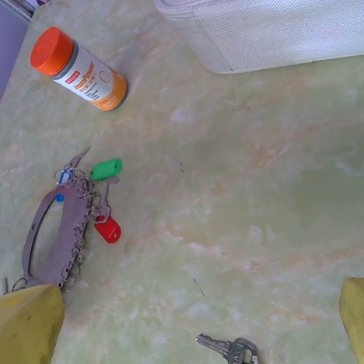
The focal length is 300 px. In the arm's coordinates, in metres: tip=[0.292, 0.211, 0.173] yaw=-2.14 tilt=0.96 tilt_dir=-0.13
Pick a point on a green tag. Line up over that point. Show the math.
Green tag: pixel (106, 170)
Spot straight below the gripper: (317, 298)
Error right in the picture ≈ -0.222 m
Error up in the picture ≈ 0.154 m
Picture right, in the arm's axes = (cos(yaw), sin(yaw)) = (cos(-2.14), sin(-2.14)) = (-0.539, -0.842)
Picture up, in the arm's axes = (-sin(yaw), cos(yaw)) = (0.842, -0.539)
Move = error right × picture right + error up × picture up = -0.222 × (-0.539, -0.842) + 0.154 × (0.842, -0.539) = (0.249, 0.104) m
Goal = tip + move = (0.292, 0.211) + (0.249, 0.104) = (0.541, 0.315) m
Distance to move = √(0.249² + 0.104²) = 0.270 m
Lined up before moving (within 0.02 m)? 0.270 ≥ 0.02, so no
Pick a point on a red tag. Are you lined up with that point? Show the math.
Red tag: pixel (109, 230)
Spot straight below the gripper: (317, 298)
Error right in the picture ≈ -0.214 m
Error up in the picture ≈ 0.080 m
Picture right, in the arm's axes = (cos(yaw), sin(yaw)) = (cos(-2.14), sin(-2.14)) = (-0.539, -0.842)
Picture up, in the arm's axes = (-sin(yaw), cos(yaw)) = (0.842, -0.539)
Move = error right × picture right + error up × picture up = -0.214 × (-0.539, -0.842) + 0.080 × (0.842, -0.539) = (0.183, 0.137) m
Goal = tip + move = (0.292, 0.211) + (0.183, 0.137) = (0.475, 0.348) m
Distance to move = √(0.183² + 0.137²) = 0.229 m
Lined up (within 0.02 m)? 0.229 ≥ 0.02, so no
